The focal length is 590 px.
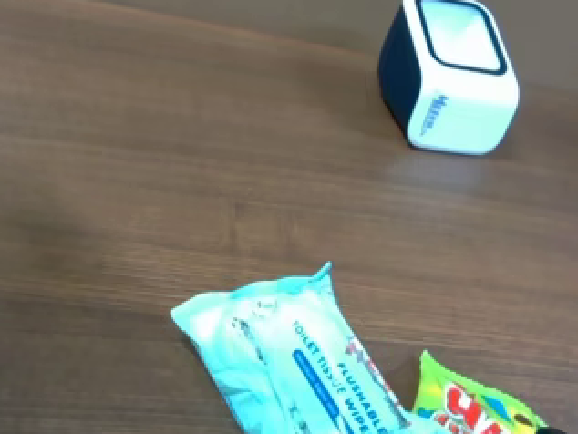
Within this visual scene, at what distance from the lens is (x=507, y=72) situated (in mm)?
508

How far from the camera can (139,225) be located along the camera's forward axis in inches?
13.42

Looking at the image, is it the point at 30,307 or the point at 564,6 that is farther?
the point at 564,6

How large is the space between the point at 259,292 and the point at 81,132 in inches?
7.90

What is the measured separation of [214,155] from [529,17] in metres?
0.40

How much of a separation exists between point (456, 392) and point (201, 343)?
0.12 metres

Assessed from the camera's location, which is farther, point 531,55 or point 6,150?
point 531,55

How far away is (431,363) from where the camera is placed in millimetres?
295

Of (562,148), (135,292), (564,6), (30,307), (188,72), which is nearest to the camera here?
(30,307)

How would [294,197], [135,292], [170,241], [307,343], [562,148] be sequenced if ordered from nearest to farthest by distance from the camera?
1. [307,343]
2. [135,292]
3. [170,241]
4. [294,197]
5. [562,148]

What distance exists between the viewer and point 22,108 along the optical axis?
398 mm

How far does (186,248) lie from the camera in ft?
1.11

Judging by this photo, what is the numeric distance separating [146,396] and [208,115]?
25.6cm

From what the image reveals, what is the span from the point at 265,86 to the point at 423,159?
0.15 meters

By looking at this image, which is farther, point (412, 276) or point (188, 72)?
point (188, 72)

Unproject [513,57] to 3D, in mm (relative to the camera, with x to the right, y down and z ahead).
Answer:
(234, -167, 665)

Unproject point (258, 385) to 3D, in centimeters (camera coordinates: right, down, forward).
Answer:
(-1.3, 7.1, 24.6)

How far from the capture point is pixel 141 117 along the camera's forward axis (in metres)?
0.43

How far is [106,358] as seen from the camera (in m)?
0.27

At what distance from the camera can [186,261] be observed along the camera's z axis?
0.33 metres

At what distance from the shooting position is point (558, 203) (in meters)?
0.50

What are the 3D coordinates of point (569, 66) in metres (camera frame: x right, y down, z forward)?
(0.298, -0.160, 0.682)

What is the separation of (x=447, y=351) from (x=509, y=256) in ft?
0.39
